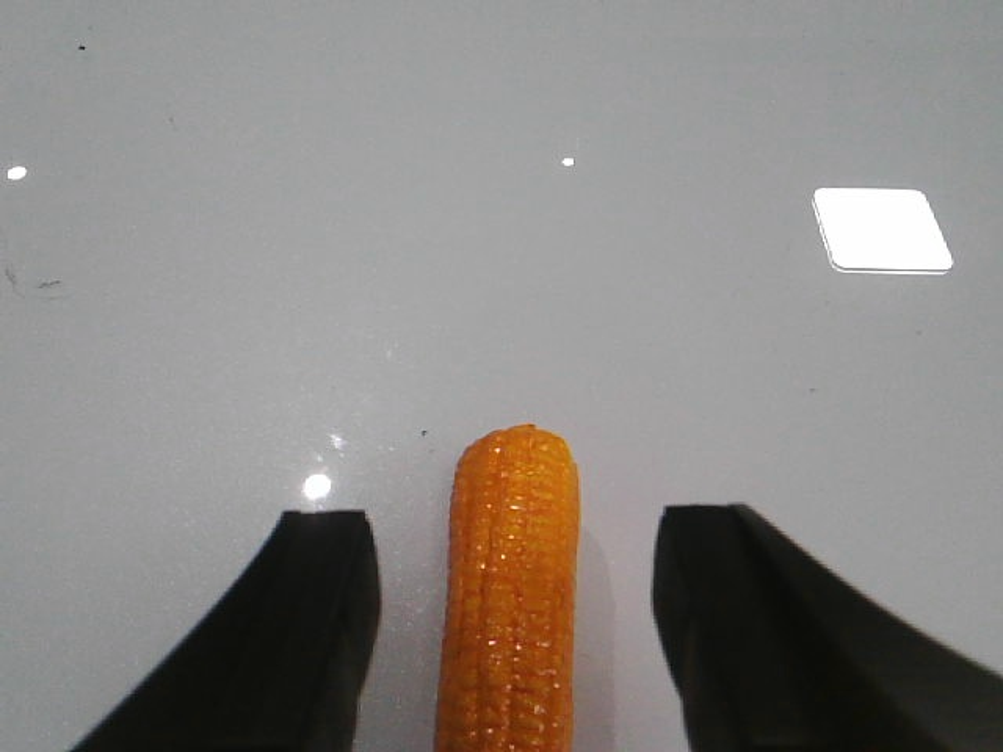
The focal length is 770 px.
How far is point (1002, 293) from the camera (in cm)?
36.6
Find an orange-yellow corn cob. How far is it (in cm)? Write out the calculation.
Position in the image: (513, 516)
Opposite edges: (449, 587), (574, 591)
Span in pixels = sqrt((574 - 449)**2 + (591 - 587)**2) = 125 px
Physical span ~ 3.8 cm
Depth = focal length * physical span / span in pixels = 770 * 3.8 / 125 = 23.4 cm
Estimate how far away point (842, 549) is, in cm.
28.5
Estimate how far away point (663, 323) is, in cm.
35.4
